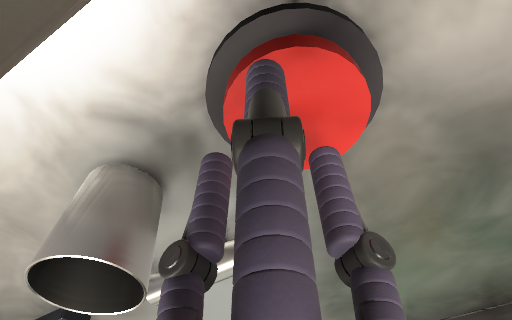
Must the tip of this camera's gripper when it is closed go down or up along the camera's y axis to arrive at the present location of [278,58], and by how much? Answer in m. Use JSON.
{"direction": "up", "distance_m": 0.040}

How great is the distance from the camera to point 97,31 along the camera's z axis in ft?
0.53

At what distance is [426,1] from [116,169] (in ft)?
0.61

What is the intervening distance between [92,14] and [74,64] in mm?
29

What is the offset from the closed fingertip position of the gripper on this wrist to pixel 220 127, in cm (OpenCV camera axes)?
(-2.5, -1.5, 5.4)

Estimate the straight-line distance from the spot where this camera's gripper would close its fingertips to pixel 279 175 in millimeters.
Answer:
68

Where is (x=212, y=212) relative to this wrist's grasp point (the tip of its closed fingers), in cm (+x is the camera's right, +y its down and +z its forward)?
(-2.1, 2.1, -1.0)

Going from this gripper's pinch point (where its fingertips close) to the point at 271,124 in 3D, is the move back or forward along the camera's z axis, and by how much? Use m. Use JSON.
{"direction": "back", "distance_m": 0.056}

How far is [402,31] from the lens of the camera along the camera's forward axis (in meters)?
0.16

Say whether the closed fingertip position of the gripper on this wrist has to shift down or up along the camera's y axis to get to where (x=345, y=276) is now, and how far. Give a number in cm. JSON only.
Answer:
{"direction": "down", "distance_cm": 4.1}

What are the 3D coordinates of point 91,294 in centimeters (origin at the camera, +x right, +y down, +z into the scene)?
(-9.7, 7.9, 20.2)

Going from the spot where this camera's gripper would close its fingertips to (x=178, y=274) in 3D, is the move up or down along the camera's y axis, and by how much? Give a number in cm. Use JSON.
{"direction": "down", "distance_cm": 3.9}

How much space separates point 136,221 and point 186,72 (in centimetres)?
8.5

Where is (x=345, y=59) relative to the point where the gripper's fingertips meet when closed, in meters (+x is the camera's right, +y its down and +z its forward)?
(0.032, -0.040, 0.012)

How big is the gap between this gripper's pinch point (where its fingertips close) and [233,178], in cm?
9.4

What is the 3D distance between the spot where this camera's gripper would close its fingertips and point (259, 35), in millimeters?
58

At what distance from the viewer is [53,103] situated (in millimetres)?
185

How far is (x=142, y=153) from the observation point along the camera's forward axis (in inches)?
8.22

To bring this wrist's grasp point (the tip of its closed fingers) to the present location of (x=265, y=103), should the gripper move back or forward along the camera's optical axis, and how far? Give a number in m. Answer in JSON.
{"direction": "back", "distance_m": 0.042}

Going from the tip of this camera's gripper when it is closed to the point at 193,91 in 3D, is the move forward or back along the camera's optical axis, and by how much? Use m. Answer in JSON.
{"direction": "forward", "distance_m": 0.048}
